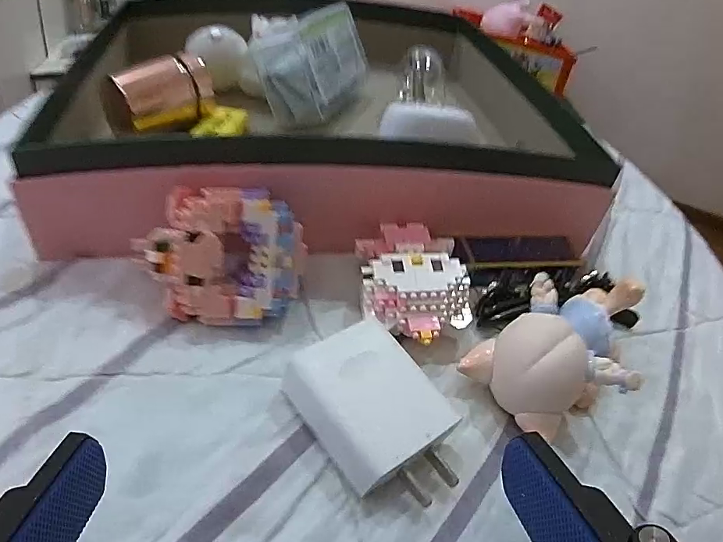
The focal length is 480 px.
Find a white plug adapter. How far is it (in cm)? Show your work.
Pixel: (372, 409)
Opposite edges: (328, 454), (429, 380)
Size in pixels = √((429 − 328)² + (454 − 380)²) = 125 px
Physical size ≈ 4.1 cm
Depth = focal length × physical size ÷ size in pixels = 480 × 4.1 ÷ 125 = 15.7 cm
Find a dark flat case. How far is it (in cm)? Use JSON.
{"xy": [518, 251], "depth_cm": 20.8}
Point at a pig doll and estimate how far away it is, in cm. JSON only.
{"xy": [545, 363], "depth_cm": 14.6}
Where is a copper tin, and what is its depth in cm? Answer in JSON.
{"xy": [154, 93], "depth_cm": 23.0}
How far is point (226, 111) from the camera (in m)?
0.262
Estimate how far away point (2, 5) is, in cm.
77.4
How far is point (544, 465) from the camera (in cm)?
8.8
